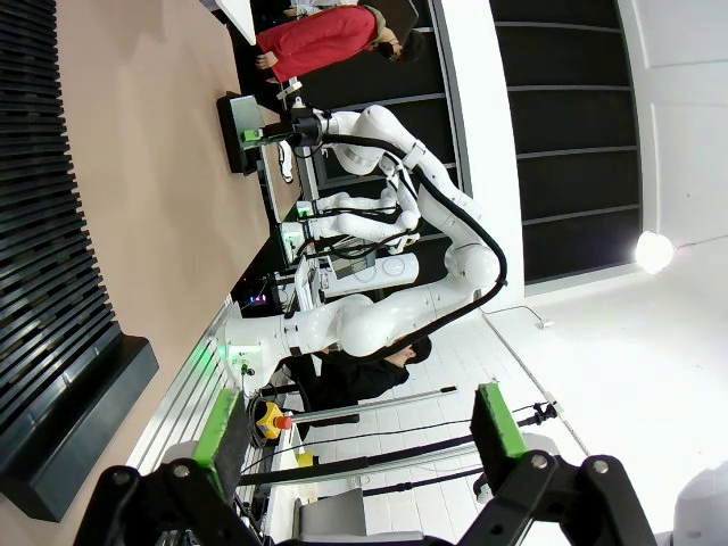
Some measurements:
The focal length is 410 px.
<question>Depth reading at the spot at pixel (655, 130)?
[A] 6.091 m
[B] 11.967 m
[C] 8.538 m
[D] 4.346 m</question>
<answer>[D] 4.346 m</answer>
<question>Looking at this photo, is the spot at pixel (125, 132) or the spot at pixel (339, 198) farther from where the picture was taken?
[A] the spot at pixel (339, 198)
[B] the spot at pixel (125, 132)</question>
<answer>[A] the spot at pixel (339, 198)</answer>
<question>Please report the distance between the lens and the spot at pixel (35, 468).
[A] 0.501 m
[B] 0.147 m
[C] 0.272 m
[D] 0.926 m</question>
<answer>[B] 0.147 m</answer>
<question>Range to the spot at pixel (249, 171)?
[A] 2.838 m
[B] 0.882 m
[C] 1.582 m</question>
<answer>[B] 0.882 m</answer>
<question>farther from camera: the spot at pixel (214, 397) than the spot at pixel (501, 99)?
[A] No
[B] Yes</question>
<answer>[A] No</answer>
